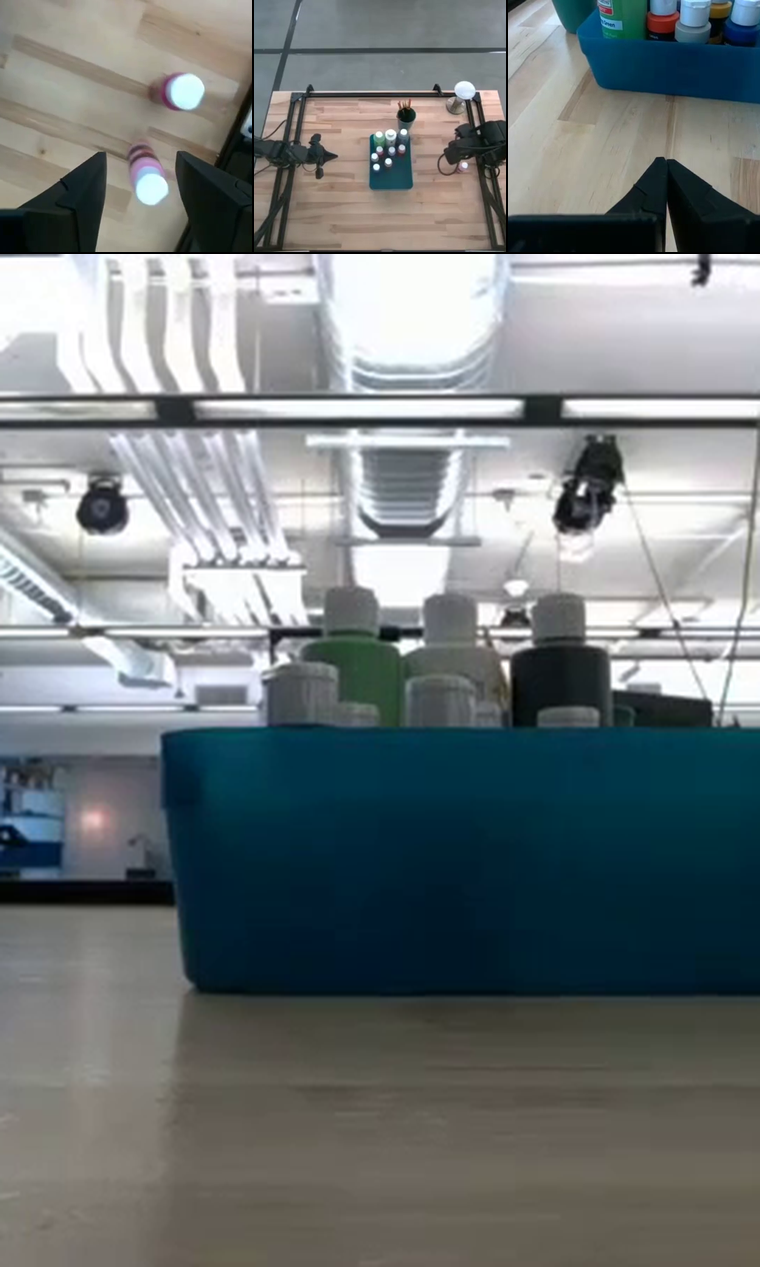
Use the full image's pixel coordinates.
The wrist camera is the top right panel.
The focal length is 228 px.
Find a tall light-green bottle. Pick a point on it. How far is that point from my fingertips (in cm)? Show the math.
Where the fingertips would meet: at (666, 167), depth ≈ 11.0 cm
Tall light-green bottle: at (622, 17), depth ≈ 21.2 cm
Forward = object depth − fingertip depth = 21.2 − 11.0 = 10.2 cm
Right of the fingertips ≈ -3.1 cm
Down from the fingertips ≈ -12.3 cm
Distance = √(forward² + right² + down²) = √(10.2² + (-3.1)² + (-12.3)²) = 16.3 cm
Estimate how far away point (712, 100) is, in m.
0.257
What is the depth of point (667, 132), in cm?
22.7
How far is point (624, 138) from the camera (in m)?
0.224
